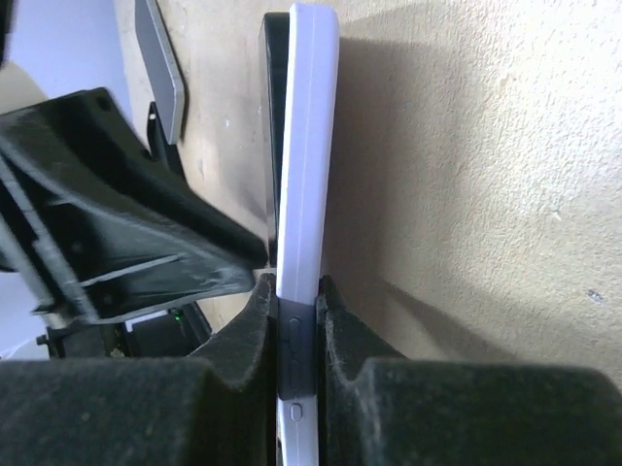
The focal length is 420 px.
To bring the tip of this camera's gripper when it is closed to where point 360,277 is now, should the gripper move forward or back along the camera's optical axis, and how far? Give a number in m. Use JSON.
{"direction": "forward", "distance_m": 0.019}

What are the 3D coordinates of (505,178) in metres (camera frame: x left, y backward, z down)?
(-0.047, -0.103, -0.013)

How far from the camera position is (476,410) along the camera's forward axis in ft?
0.105

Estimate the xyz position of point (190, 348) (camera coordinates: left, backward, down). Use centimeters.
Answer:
(13.7, -47.5, 13.1)

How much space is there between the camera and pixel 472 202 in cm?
11.3

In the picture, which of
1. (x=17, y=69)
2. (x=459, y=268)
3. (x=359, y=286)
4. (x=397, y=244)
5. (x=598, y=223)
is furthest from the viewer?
(x=17, y=69)

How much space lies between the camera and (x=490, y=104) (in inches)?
4.02

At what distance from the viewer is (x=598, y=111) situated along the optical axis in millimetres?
82

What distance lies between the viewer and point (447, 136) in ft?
0.380

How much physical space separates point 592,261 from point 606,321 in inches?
0.52

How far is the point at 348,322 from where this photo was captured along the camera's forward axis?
0.098 metres

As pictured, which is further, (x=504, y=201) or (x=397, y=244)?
(x=397, y=244)

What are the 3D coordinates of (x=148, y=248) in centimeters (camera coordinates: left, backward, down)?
(7.0, -18.1, 0.7)

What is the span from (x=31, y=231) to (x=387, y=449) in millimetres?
199

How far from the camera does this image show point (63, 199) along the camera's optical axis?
0.167m

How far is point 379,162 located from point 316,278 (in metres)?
0.050

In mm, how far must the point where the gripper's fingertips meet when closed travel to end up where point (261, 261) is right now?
53

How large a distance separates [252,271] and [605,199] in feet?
0.446

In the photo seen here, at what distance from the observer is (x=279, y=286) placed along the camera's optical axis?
11.6 cm

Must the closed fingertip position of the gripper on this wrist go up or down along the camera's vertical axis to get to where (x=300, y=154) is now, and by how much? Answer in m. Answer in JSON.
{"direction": "up", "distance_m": 0.037}

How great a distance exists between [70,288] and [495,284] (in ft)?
0.565

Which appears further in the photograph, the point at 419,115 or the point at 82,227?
the point at 82,227

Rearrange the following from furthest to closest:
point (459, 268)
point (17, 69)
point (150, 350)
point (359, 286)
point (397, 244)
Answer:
point (150, 350), point (17, 69), point (359, 286), point (397, 244), point (459, 268)

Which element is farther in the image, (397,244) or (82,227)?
(82,227)

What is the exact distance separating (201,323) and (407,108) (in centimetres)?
39.5

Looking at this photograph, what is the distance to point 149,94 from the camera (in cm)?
46.5

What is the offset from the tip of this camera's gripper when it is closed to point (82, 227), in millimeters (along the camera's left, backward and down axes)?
(95, -30, -20)
